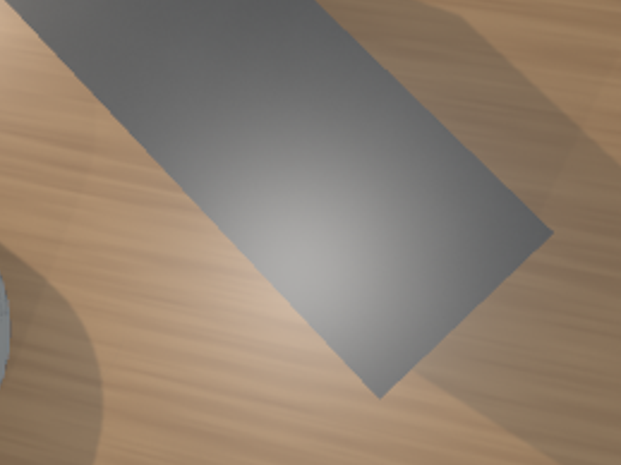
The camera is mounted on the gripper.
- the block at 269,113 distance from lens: 19.5 centimetres.
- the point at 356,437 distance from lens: 25.7 centimetres.
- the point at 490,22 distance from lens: 25.4 centimetres.
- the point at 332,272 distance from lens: 19.3 centimetres.
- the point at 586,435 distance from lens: 24.8 centimetres.
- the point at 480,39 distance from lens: 25.4 centimetres.
